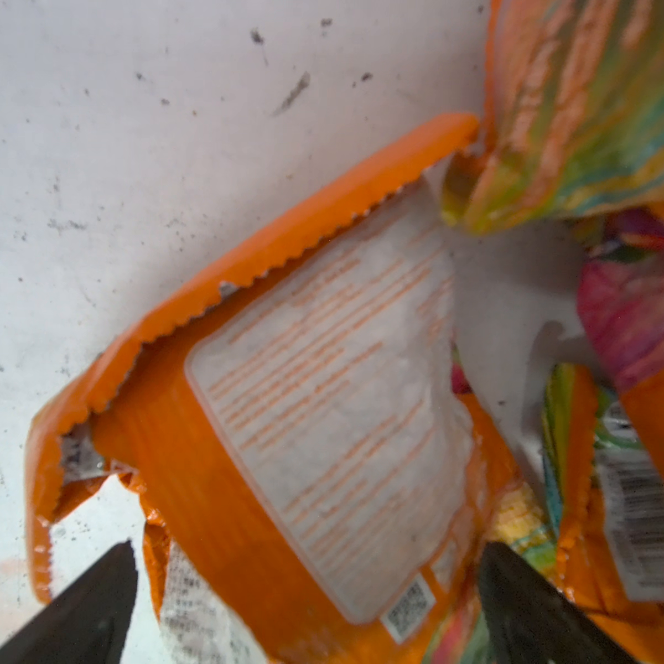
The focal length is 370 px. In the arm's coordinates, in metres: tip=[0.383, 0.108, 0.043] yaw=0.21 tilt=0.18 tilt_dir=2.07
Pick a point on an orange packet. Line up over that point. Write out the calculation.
Orange packet: at (342, 586)
Spot straight below the gripper: (308, 486)
Offset right in the image ≈ 0.008 m
Offset up in the image ≈ 0.018 m, after correcting for the viewing angle (in raw pixels, the point is below the landing spot)
Image right, in the arm's axes = (cos(yaw), sin(yaw)) = (cos(0.21), sin(0.21)) = (0.978, 0.208)
Image up, in the arm's axes = (-sin(yaw), cos(yaw)) = (-0.208, 0.978)
Move = offset right × image right + offset up × image up = 0.008 × (0.978, 0.208) + 0.018 × (-0.208, 0.978) = (0.004, 0.019) m
Goal = tip + move = (0.383, 0.108) + (0.004, 0.019) = (0.387, 0.127) m
Length of the move = √(0.004² + 0.019²) = 0.019 m
Lined up to begin with (within 0.02 m)? 0.019 < 0.02, so yes
